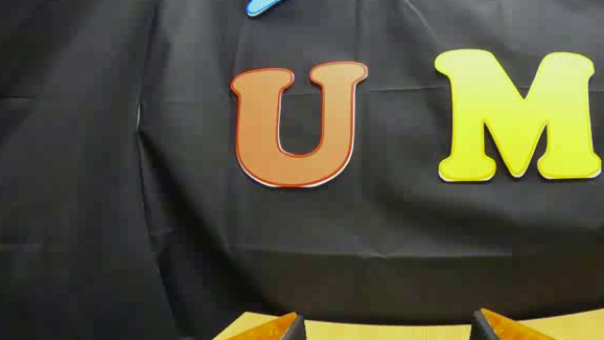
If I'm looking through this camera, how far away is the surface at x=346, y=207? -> Approximately 67.6 centimetres.
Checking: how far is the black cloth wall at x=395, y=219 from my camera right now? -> Approximately 64.2 centimetres.
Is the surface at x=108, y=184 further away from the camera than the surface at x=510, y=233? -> Yes.
